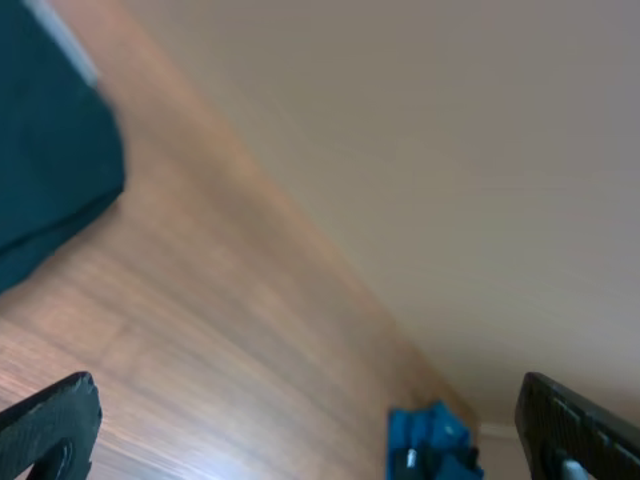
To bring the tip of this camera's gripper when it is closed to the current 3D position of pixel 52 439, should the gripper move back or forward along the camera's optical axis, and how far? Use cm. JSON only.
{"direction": "back", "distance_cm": 1.8}

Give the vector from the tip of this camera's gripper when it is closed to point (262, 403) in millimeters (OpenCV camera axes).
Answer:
(-69, 169, 439)

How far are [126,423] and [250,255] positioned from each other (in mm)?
240

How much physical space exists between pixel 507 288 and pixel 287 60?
1.465 feet

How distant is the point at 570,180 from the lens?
46.8 centimetres

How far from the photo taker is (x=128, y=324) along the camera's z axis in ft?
1.374

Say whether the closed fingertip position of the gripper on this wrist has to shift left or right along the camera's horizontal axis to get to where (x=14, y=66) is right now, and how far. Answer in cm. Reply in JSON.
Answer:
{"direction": "left", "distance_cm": 21.4}

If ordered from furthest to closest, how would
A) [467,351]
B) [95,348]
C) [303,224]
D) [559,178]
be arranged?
[467,351] → [303,224] → [559,178] → [95,348]

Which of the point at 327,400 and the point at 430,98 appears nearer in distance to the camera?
the point at 430,98

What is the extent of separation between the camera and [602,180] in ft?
1.494

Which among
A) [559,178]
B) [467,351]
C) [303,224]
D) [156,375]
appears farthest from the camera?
[467,351]

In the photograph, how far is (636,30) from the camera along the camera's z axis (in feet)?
1.120

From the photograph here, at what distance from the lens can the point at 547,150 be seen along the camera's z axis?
0.448 metres

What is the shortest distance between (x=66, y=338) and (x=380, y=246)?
433 millimetres

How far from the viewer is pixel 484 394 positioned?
946mm

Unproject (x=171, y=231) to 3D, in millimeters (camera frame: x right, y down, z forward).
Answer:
(-164, -9, 474)

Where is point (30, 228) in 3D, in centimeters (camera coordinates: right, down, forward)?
(-20.5, -0.8, 29.9)

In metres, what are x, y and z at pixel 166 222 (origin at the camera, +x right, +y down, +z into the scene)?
(-0.169, -0.020, 0.470)

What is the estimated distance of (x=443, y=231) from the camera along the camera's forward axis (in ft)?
1.942

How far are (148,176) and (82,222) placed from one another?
13.1 centimetres

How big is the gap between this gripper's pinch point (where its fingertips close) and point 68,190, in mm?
301

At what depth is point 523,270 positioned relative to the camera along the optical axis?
601 mm

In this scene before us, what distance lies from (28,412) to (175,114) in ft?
1.581

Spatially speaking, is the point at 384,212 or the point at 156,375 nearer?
the point at 156,375

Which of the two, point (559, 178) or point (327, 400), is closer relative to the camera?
point (559, 178)

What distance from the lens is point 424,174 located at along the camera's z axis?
0.525 m

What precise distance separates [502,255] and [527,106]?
23.6cm
